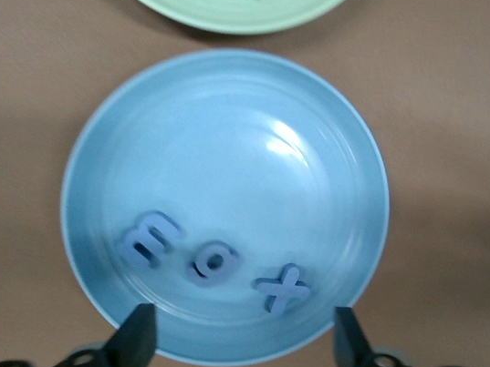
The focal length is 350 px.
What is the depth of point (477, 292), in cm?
28.3
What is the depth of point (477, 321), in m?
0.29
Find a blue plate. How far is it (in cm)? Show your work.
Position in the image: (231, 147)
Opposite edges: (88, 123), (362, 289)
Size in pixels = √((362 − 88)² + (289 − 123)²) = 320 px
True size ≈ 19.5 cm
Depth = focal length × true size / size in pixels = 350 × 19.5 / 320 = 21.3 cm
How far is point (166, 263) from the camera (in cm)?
23.1
